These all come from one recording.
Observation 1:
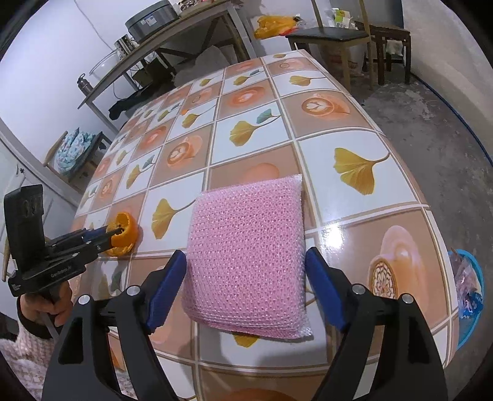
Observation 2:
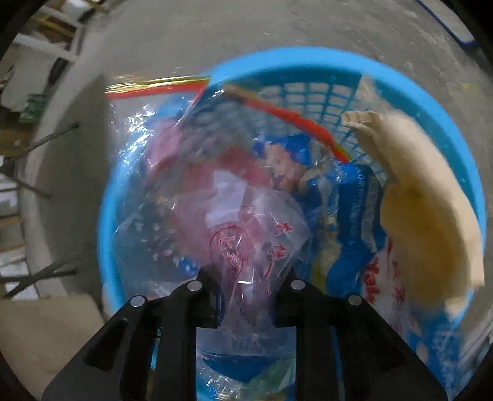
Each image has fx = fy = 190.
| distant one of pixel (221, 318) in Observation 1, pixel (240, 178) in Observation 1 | pixel (240, 178) in Observation 1 |
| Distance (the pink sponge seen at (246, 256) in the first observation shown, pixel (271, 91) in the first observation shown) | 25 centimetres |
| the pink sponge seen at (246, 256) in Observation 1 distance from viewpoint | 11 centimetres |
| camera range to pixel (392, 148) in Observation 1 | 15 centimetres |
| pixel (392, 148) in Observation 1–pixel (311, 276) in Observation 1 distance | 16 centimetres |
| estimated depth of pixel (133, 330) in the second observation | 4 centimetres |
